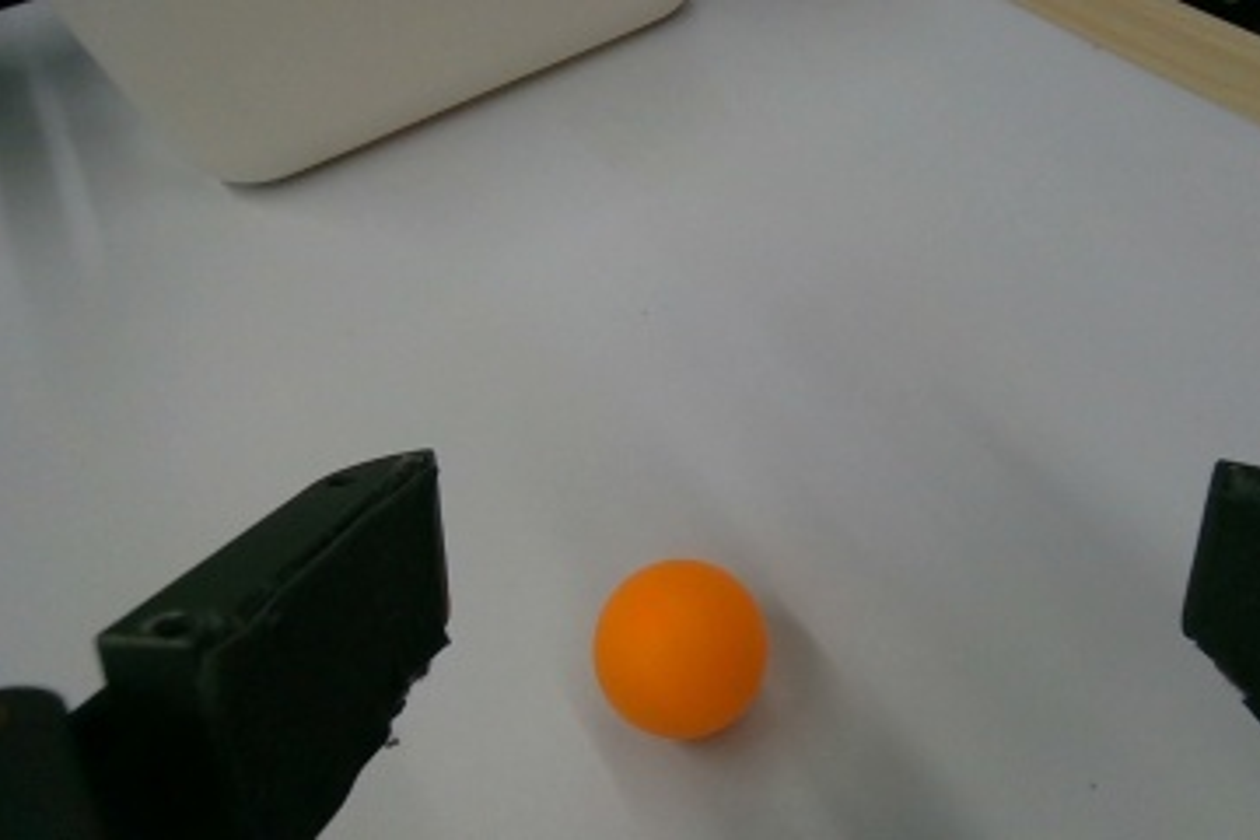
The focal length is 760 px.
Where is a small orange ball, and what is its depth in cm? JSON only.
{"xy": [680, 635], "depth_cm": 16.6}
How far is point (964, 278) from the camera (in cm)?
26.6
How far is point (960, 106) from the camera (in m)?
0.32
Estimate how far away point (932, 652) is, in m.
0.20
